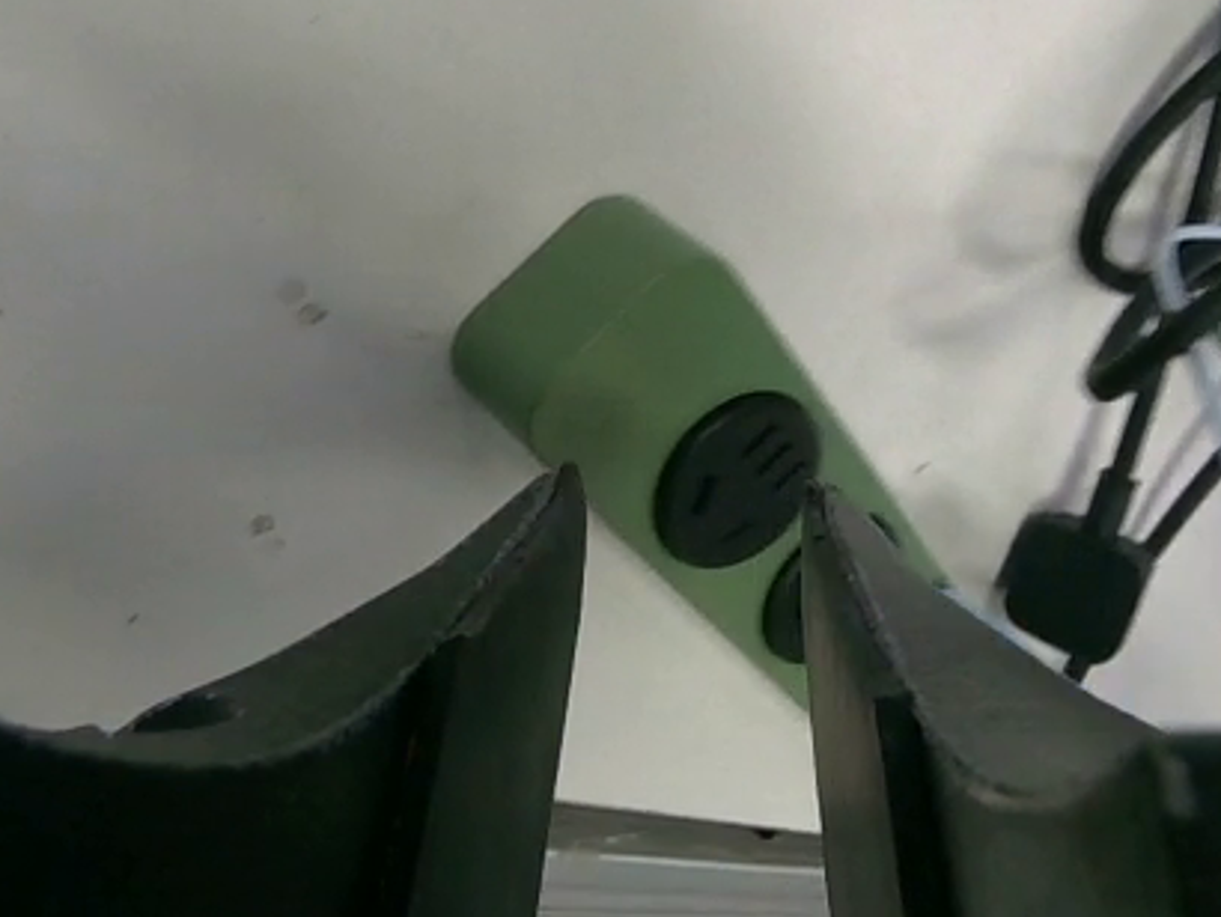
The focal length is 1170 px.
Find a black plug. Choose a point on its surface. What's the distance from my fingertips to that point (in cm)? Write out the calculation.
Where the fingertips would meet: pixel (690, 503), depth ≈ 14.9 cm
Black plug: pixel (1076, 579), depth ≈ 32.6 cm
Ahead = object depth − fingertip depth = 32.6 − 14.9 = 17.7 cm
Right of the fingertips ≈ 10.1 cm
Down from the fingertips ≈ 4.2 cm
Straight-line distance = √(ahead² + right² + down²) = √(17.7² + 10.1² + 4.2²) = 20.8 cm
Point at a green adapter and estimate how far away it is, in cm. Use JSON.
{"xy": [626, 355], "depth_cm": 19.0}
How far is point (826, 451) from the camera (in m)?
0.230
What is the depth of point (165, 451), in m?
0.182
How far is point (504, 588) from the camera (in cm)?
10.3
